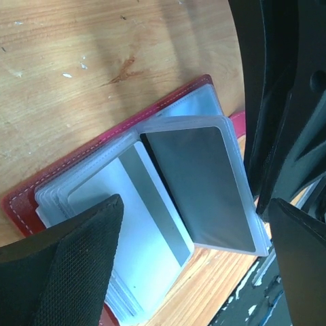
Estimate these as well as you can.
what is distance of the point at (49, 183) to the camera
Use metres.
0.143 m

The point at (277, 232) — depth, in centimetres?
13.1 cm

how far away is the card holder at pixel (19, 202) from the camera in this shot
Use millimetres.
140 mm

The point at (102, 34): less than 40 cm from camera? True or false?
true

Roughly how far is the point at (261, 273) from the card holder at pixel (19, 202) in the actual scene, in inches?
9.4 in

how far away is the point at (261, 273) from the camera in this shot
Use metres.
0.287 m

